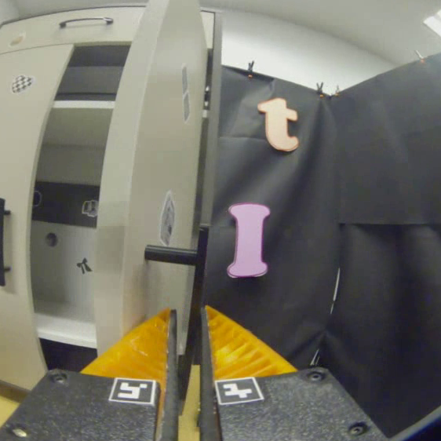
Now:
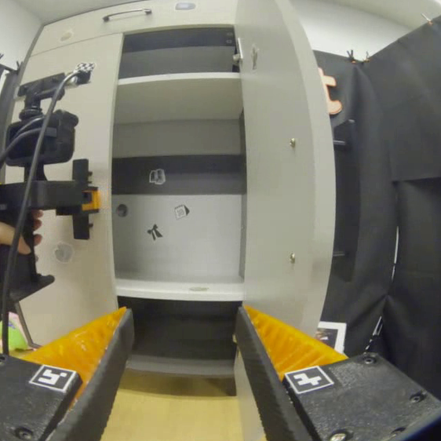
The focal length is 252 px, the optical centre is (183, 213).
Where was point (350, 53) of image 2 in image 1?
[319, 86]
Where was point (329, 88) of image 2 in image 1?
[289, 122]
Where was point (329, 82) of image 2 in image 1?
[289, 116]
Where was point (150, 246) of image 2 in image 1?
[78, 280]
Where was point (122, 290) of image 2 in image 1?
[41, 331]
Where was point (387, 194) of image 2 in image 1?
[333, 234]
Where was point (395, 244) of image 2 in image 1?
[335, 284]
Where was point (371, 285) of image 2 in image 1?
[308, 321]
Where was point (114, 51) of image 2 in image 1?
[59, 64]
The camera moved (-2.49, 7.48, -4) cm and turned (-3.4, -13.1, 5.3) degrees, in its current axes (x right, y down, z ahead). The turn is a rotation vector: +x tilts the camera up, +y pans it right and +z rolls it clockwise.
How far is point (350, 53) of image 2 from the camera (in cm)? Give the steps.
Same point in image 1: (319, 86)
Lens distortion: too large to triangulate
Estimated depth ≈ 81.9 cm
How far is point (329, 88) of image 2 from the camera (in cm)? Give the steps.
Same point in image 1: (289, 122)
Lens distortion: too large to triangulate
Estimated depth ≈ 84.5 cm
